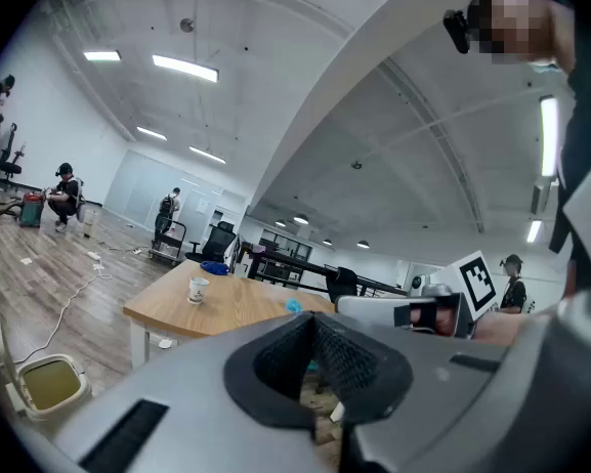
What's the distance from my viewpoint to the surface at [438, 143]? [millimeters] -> 1708 mm
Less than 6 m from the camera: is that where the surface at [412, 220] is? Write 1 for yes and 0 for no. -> 1
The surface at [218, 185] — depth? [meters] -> 5.478 m
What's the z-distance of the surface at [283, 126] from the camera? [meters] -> 3.337 m
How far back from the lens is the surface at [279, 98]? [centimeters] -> 254.4 cm
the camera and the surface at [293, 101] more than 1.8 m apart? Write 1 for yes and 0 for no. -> 1
